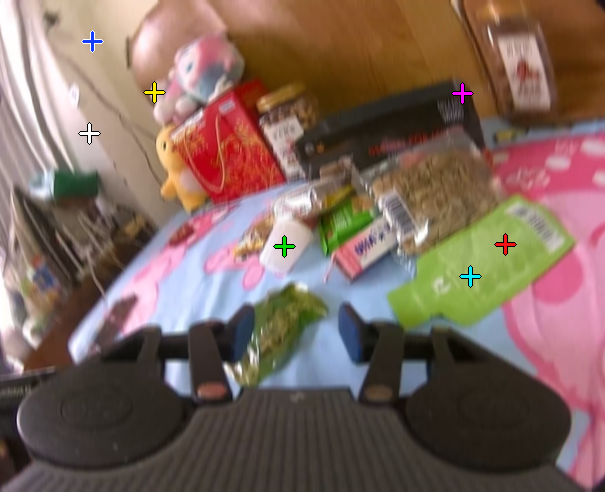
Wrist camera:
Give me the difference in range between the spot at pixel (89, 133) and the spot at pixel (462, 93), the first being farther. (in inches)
The gap is 17.8 inches.
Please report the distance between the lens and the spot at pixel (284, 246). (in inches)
Its depth is about 10.2 inches.
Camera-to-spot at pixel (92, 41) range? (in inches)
It's about 21.7 inches away.
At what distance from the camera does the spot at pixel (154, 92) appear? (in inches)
19.5 inches or so.
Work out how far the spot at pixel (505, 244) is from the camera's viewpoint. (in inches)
The depth is 5.5 inches.
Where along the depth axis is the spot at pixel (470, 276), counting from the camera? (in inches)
It's 5.6 inches away.
